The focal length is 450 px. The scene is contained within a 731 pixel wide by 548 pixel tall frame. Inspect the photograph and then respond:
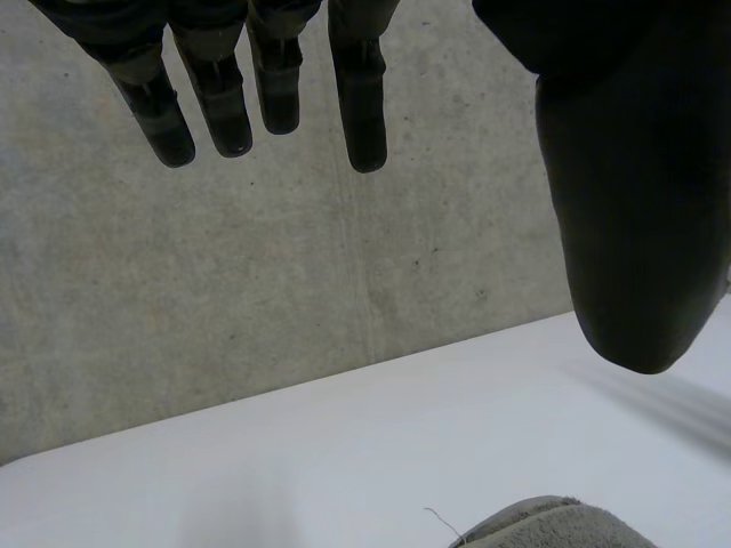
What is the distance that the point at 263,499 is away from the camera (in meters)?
0.470

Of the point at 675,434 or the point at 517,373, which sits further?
the point at 517,373

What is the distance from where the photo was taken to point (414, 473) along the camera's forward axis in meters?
0.476

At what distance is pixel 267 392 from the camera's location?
27.54 inches

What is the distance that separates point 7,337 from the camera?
23.03 inches

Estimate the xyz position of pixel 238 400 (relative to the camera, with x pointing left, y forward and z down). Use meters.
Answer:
(0.197, 0.685, 0.188)

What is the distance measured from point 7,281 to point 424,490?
57.7 centimetres

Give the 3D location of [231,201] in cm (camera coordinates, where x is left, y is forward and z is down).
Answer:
(19.2, 63.7, -10.9)

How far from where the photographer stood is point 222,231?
2.101 feet

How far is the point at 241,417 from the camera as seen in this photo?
2.083 feet

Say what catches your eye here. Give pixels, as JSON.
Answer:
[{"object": "towel", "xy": [554, 526]}]

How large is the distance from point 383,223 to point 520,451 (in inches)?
15.09

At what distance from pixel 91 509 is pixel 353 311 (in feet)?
1.366

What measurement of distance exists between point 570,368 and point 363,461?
33.6cm

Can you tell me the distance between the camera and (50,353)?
0.603m

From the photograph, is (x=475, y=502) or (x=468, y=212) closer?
(x=475, y=502)

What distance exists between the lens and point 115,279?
61.0cm
